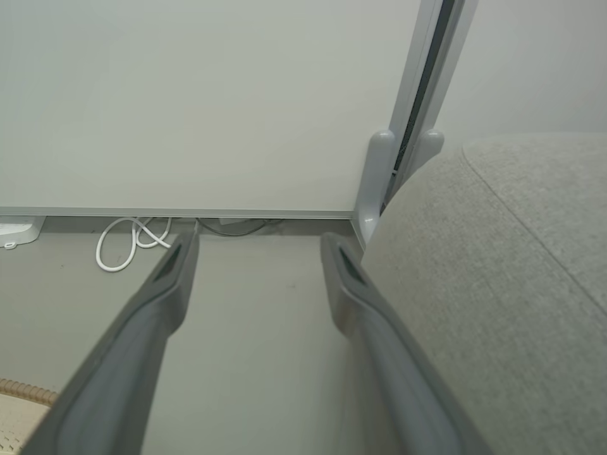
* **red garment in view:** 0
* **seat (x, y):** (525, 284)
